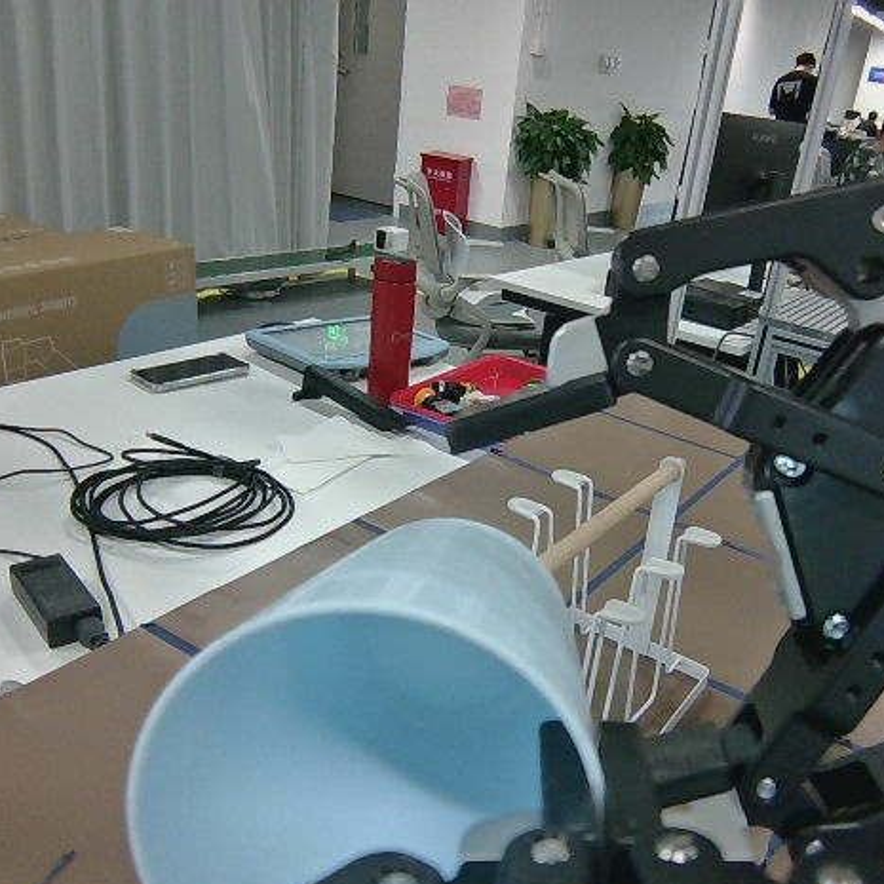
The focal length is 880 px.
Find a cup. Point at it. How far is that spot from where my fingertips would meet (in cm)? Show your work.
Where the fingertips would meet: at (603, 776), depth: about 16.0 cm
Cup: at (364, 721), depth: about 19.8 cm
Forward = object depth - fingertip depth = 19.8 - 16.0 = 3.8 cm
Right of the fingertips: about -5.1 cm
Down from the fingertips: about 0.1 cm
Straight-line distance = sqrt(forward^2 + right^2 + down^2) = sqrt(3.8^2 + (-5.1)^2 + 0.1^2) = 6.4 cm
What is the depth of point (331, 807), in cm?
17.7
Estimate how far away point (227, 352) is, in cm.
146.1
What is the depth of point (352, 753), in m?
0.19
